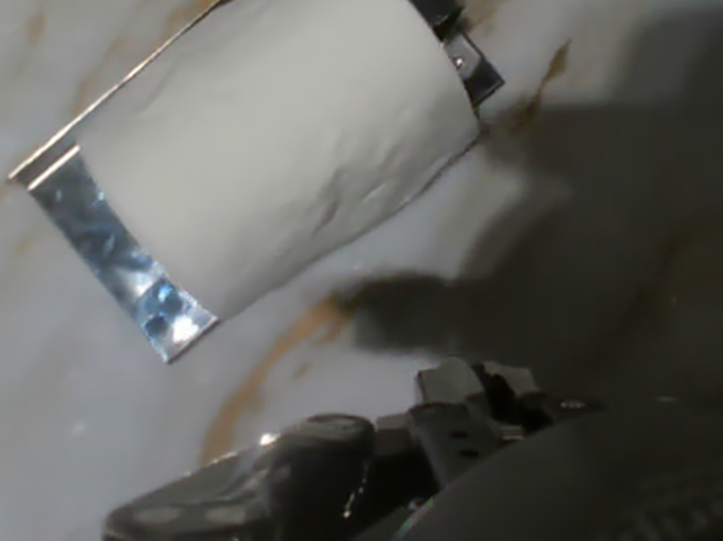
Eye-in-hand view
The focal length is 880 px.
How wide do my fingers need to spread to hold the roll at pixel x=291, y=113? 0.106 m
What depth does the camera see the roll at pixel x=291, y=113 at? 0.259 m
